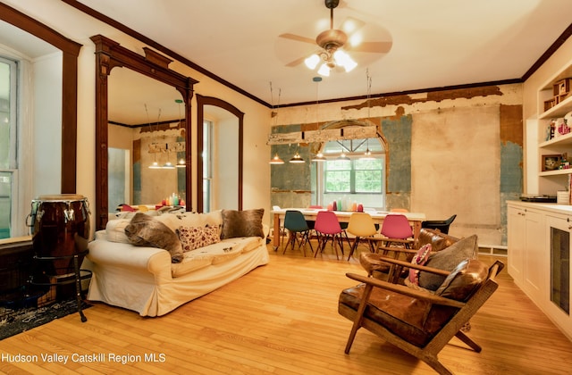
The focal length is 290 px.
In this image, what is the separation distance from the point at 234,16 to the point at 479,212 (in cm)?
547

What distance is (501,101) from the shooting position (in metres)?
5.52

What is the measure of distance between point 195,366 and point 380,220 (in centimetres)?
390

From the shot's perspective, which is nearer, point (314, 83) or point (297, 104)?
point (314, 83)

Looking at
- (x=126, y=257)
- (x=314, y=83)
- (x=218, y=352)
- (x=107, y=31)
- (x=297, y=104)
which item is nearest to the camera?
(x=218, y=352)

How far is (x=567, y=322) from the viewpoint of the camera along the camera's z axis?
2443mm

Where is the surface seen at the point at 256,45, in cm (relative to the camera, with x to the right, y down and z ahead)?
(-41, -201, 418)

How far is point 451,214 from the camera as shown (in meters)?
5.84

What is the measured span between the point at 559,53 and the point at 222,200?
5.96 meters

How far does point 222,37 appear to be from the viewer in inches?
156

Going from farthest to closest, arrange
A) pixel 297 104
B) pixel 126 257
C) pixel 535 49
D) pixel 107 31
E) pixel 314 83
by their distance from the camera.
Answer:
pixel 297 104 > pixel 314 83 > pixel 535 49 > pixel 107 31 > pixel 126 257

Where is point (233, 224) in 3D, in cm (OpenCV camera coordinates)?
(-81, 57, 454)

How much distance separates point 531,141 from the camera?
508cm

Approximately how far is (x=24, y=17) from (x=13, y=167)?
1500 mm

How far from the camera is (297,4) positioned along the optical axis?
10.6 feet

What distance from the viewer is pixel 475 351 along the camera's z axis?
2289 millimetres

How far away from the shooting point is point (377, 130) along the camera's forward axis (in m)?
6.39

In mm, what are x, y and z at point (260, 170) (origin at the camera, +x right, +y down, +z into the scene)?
(-607, -394, 6996)

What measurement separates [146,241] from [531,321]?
387 centimetres

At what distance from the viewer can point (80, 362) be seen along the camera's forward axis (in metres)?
2.12

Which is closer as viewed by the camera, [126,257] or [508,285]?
[126,257]

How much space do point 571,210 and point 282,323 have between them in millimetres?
2673
